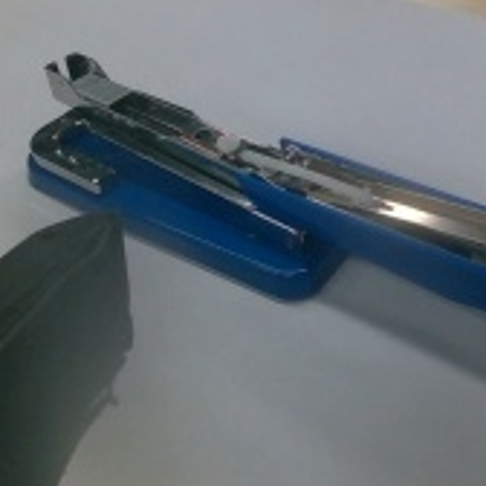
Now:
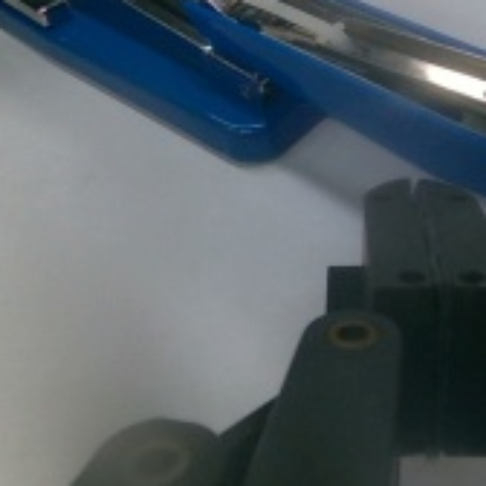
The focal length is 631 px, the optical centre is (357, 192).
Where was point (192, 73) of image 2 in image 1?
[236, 229]
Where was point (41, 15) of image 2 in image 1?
[94, 185]
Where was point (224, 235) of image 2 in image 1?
[284, 362]
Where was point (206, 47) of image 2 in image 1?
[247, 205]
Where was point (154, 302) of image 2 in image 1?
[237, 423]
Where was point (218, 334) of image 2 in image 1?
[297, 444]
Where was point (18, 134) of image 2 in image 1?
hidden
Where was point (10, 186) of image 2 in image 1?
hidden
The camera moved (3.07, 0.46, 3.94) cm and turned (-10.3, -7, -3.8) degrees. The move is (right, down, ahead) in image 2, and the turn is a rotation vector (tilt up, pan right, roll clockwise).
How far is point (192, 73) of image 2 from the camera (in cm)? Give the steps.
Match in image 1: (236, 229)
Lens distortion: small
Without the rotation = (236, 229) rotated by (10.3, 7, 3.8) degrees = (316, 110)
Disparity in x = 316 - 192 = 124 px
Pixels from centre = 316 - 357 = -41 px
Depth = (focal length * move right - pixels from centre * move ahead) / disparity = (631 * 3.07 - (-41) * 3.94) / 124 = (1937.17 - (-161.54)) / 124 = 2098.71 / 124 = 16.9 cm
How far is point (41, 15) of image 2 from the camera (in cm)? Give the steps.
Match in image 1: (94, 185)
Lens distortion: small
Without the rotation = (94, 185) rotated by (10.3, 7, 3.8) degrees = (181, 58)
Disparity in x = 181 - 41 = 140 px
Pixels from centre = 181 - 357 = -176 px
Depth = (focal length * move right - pixels from centre * move ahead) / disparity = (631 * 3.07 - (-176) * 3.94) / 140 = (1937.17 - (-693.44)) / 140 = 2630.61 / 140 = 18.8 cm
